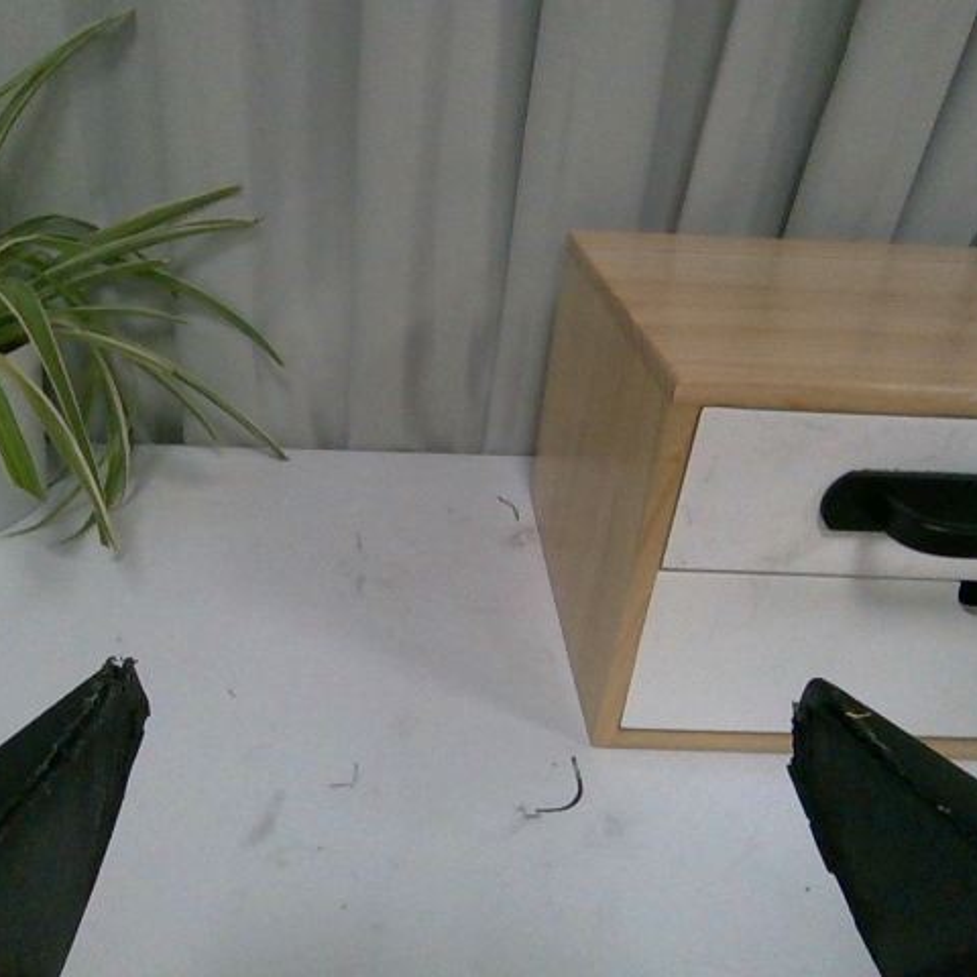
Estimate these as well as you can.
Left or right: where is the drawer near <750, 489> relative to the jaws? right
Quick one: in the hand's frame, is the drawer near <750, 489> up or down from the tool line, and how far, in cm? down 9.7 cm
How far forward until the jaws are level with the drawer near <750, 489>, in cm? 21.9 cm
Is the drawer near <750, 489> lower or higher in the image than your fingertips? higher
